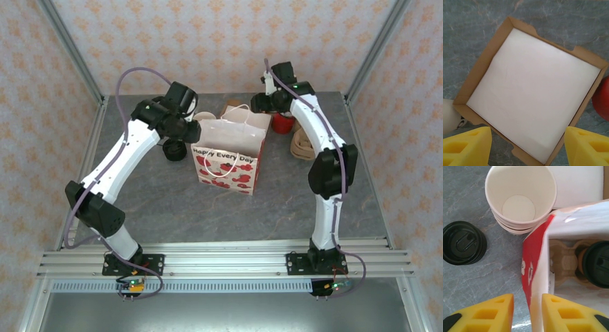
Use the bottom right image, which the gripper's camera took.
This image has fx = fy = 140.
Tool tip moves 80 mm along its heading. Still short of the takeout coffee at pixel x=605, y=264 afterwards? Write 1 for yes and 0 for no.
1
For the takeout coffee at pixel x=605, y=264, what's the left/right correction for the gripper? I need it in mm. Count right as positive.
+136
